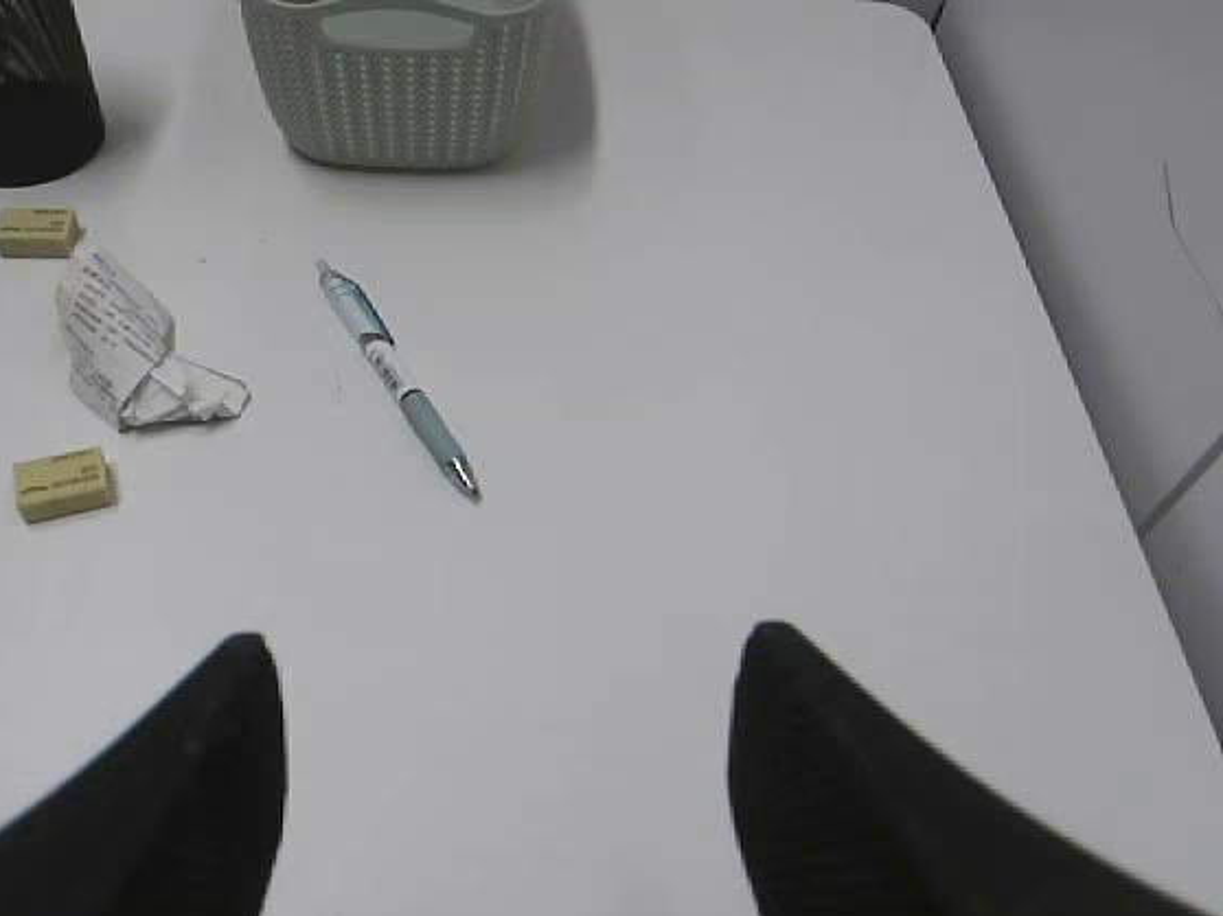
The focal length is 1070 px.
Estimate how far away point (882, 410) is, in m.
0.464
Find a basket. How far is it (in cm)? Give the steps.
Pixel: (373, 82)
Endpoints: (261, 84), (535, 84)
Size in pixels = 535 − 261 = 274 px
True size ≈ 12.8 cm
Depth = focal length × true size / size in pixels = 1070 × 12.8 / 274 = 50.0 cm
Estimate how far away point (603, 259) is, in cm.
51.2
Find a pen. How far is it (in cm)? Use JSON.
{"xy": [343, 294], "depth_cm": 47.8}
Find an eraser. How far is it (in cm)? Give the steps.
Pixel: (71, 483)
Endpoints: (57, 457), (69, 513)
Size in pixels = √((69 − 57)² + (513 − 457)²) = 57 px
True size ≈ 2.2 cm
Depth = focal length × true size / size in pixels = 1070 × 2.2 / 57 = 41.3 cm
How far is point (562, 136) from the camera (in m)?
0.570
